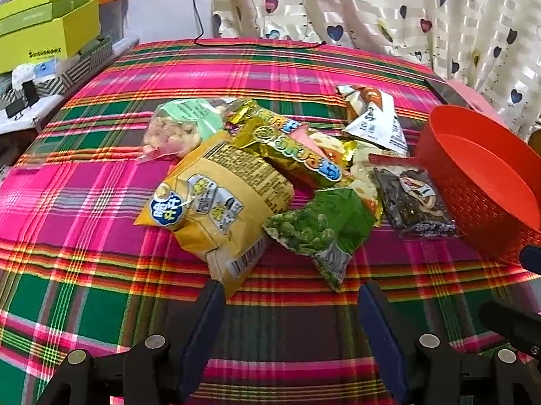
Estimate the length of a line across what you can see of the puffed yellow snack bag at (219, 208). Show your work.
Physical size ≈ 7.9 cm
Opposite edges: (187, 251), (260, 158)
Apparent size = √((260 - 187)² + (251 - 158)²) = 118 px
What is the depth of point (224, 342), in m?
0.15
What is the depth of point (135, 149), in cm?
25.7
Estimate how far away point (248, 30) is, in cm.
60.0
